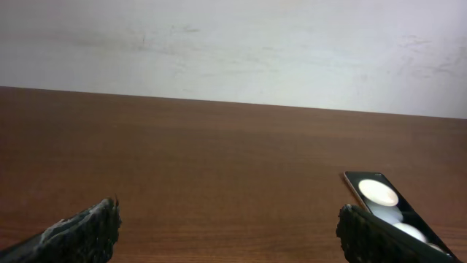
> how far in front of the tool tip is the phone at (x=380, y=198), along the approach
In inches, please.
About 8.0 inches
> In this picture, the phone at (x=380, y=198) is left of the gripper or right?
Right
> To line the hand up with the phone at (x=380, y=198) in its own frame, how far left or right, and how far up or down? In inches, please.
Right 8.7 inches; down 6.8 inches
